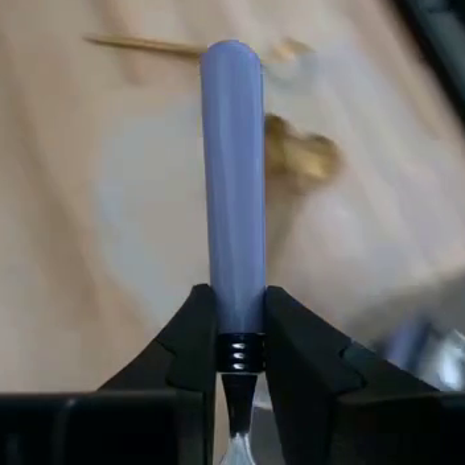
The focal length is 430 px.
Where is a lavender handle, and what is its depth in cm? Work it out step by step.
Location: (231, 81)
Opposite edges: (230, 41), (240, 331)
Size in pixels = √((240 - 230)² + (331 - 41)²) = 290 px
True size ≈ 7.6 cm
Distance = focal length · true size / size in pixels = 430 · 7.6 / 290 = 11.3 cm
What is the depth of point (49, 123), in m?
0.263
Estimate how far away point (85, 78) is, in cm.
28.3
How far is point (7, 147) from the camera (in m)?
0.249
